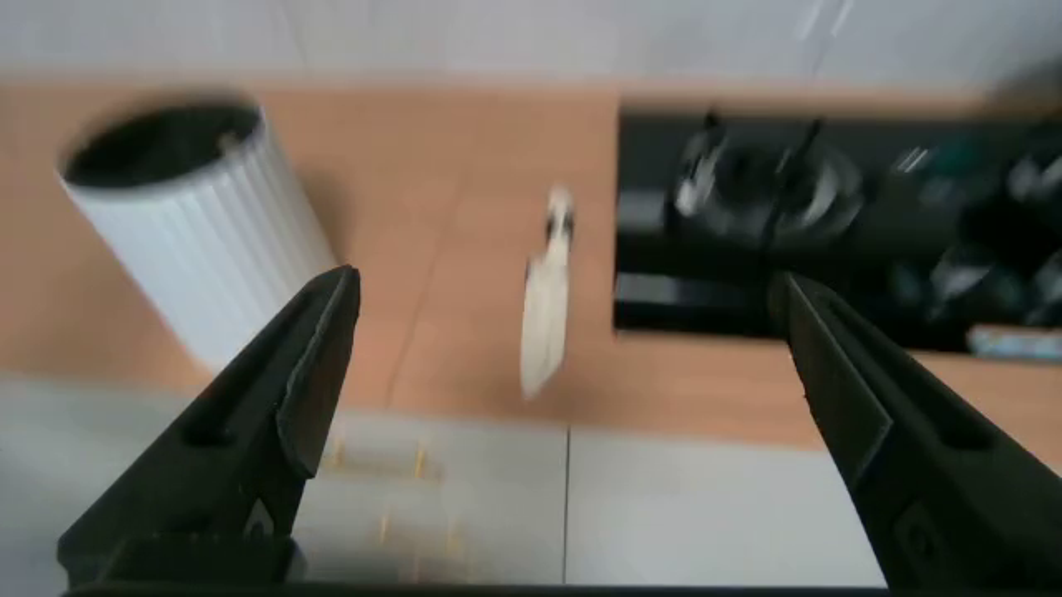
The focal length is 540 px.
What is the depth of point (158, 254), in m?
0.38
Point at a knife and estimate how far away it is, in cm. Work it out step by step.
Pixel: (545, 307)
Edges: (524, 291), (569, 294)
Size in the image = sqrt((569 - 524)^2 + (294 - 291)^2) = 45 px
Physical size ≈ 4.5 cm
Depth = focal length * physical size / size in the image = 540 * 4.5 / 45 = 54.0 cm
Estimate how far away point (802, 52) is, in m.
0.80
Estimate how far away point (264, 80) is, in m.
0.86
